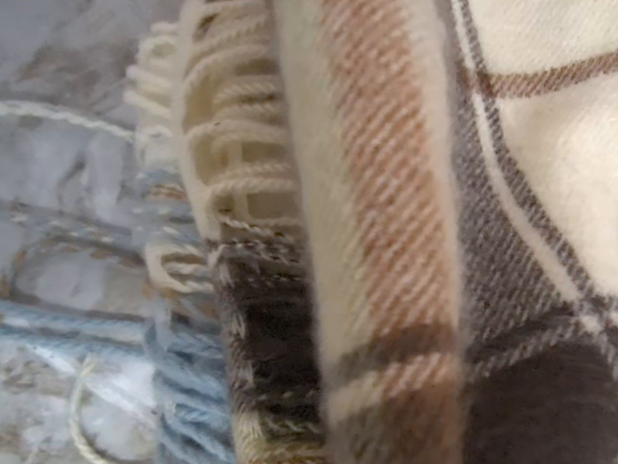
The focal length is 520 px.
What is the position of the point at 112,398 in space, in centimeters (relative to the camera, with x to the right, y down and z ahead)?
(-6.9, 5.9, 20.6)

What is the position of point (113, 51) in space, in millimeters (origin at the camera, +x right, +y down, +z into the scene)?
(-64, -56, 222)

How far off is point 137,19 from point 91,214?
67 millimetres

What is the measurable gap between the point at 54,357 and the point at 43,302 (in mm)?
18

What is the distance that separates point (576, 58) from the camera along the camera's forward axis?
0.471ft

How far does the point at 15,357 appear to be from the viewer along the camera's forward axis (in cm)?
20.6

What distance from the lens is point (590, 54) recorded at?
0.470ft

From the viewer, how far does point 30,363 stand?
20.6 cm

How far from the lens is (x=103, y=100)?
0.22 meters

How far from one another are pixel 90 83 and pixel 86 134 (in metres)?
0.02

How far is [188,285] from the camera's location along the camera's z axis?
19.0 cm

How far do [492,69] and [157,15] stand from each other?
131 mm

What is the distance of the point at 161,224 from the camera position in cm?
20.9

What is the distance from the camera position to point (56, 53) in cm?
22.0

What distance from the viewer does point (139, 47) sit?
0.728ft

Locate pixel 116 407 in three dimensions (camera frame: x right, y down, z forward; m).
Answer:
(-0.068, 0.062, 0.205)
